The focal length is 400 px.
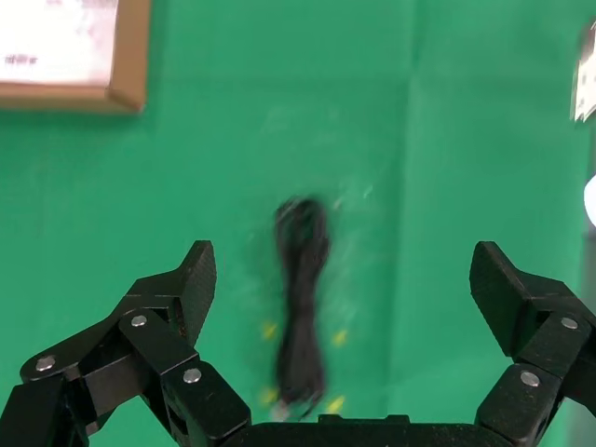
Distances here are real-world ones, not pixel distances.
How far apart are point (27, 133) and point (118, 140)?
77mm

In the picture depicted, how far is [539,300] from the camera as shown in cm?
11.3

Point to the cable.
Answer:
(301, 308)

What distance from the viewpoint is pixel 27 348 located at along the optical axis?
351 millimetres

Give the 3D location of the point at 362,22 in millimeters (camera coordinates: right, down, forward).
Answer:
(54, -164, 326)

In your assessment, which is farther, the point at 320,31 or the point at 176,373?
the point at 320,31

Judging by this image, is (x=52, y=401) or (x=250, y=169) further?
(x=250, y=169)

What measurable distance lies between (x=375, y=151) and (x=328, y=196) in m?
0.054

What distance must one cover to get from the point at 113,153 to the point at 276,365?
0.226 meters

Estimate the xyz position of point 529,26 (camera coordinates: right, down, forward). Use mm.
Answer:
(185, -157, 315)

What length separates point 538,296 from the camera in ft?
0.376

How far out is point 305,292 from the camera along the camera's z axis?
32.6cm

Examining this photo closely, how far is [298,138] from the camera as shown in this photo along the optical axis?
0.332 m

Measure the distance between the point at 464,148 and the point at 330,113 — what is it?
0.371ft

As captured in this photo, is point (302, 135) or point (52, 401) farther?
point (302, 135)

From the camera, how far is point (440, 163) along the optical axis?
1.051 feet

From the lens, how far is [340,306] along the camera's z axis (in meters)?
0.329

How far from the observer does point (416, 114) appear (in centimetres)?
32.2
